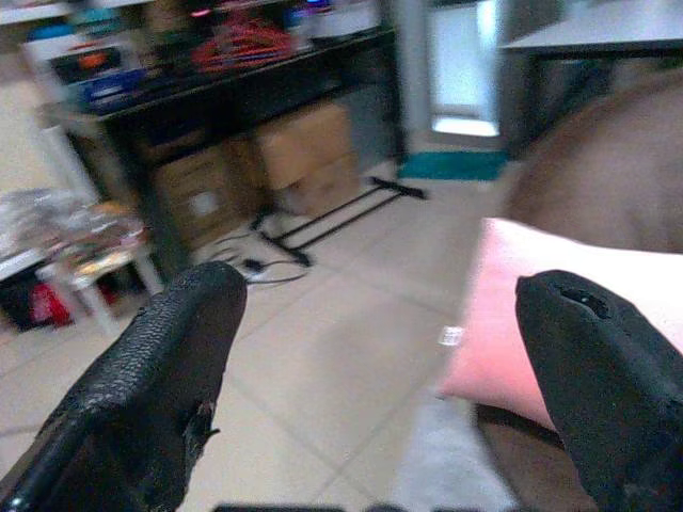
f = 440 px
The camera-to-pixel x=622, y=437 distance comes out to 3in.
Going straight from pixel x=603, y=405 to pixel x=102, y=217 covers 62in.
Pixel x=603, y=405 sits 3in from the camera.
